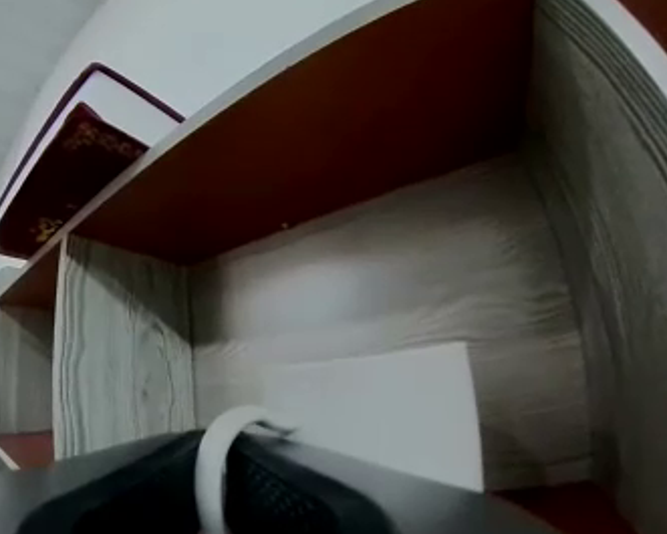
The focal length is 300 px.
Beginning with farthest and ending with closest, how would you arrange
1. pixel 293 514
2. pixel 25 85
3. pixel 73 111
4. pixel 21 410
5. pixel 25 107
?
pixel 25 107 > pixel 25 85 > pixel 21 410 > pixel 73 111 > pixel 293 514

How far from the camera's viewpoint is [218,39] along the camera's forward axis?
35.9 cm

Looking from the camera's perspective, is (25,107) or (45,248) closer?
(45,248)

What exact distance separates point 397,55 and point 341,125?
0.04 metres

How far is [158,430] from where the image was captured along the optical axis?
199 mm

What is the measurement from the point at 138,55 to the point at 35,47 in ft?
5.21

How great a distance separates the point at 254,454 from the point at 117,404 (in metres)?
0.17

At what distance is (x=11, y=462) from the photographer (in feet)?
0.49

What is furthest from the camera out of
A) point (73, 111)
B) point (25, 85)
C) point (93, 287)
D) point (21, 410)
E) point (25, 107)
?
point (25, 107)

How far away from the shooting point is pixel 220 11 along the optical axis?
1.242 ft

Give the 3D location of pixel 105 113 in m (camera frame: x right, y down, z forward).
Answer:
(-0.108, -0.083, 0.117)

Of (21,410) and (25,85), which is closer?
(21,410)

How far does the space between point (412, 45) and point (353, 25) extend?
26mm

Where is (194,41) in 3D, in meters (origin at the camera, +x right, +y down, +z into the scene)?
(-0.188, -0.364, 0.388)

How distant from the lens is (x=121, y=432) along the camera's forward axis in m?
0.17

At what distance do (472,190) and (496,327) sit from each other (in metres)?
0.09

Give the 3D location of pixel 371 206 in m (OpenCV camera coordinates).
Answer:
(0.029, -0.044, 0.231)

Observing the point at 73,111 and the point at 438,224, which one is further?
the point at 438,224

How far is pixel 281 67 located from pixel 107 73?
105mm

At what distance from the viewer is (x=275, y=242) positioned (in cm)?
25.5

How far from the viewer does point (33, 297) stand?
26.9 centimetres

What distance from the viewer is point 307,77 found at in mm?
118

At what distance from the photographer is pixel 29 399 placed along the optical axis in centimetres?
26.9
